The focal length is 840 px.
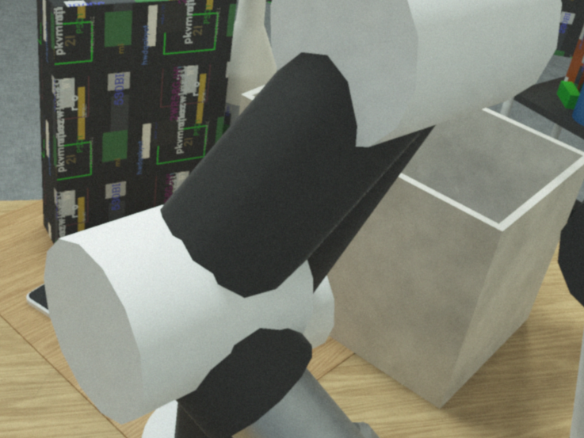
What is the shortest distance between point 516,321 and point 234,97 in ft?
1.334

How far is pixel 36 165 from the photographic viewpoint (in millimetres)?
2420

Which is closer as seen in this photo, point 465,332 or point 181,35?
point 465,332

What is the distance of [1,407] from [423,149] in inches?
20.70

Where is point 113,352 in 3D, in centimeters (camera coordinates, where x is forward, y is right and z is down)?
(41.4, -8.8, 6.5)

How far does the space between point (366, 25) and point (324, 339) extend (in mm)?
327

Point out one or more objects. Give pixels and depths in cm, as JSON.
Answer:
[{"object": "box", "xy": [127, 93], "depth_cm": 87.5}]

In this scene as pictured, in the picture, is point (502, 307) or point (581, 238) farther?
point (502, 307)

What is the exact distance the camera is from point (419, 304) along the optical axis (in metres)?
0.803

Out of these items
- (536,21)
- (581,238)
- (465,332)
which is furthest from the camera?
(465,332)

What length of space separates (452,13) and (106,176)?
615 mm

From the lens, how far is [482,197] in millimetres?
943

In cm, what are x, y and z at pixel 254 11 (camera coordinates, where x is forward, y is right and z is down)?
(93.8, -4.1, -23.1)

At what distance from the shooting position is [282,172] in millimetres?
408

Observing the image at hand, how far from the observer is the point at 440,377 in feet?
2.694

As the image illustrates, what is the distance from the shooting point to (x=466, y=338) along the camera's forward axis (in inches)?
31.02

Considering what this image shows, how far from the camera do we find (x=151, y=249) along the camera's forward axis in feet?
1.354

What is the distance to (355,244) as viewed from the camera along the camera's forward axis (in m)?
0.827
